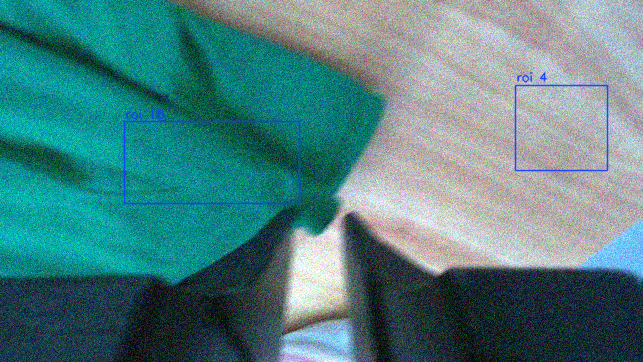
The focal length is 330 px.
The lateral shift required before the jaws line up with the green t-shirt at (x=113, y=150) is 8.6 centimeters to the left.
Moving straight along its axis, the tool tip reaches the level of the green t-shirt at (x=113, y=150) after 1.4 centimeters.
